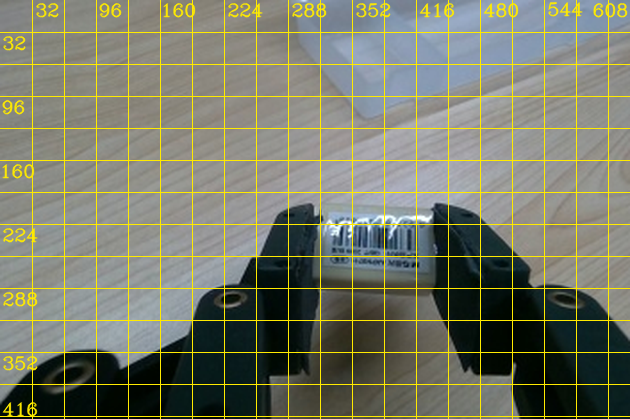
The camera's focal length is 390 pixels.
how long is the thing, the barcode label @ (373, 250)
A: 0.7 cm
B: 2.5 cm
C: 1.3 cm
B
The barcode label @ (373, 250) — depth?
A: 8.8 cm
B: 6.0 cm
A
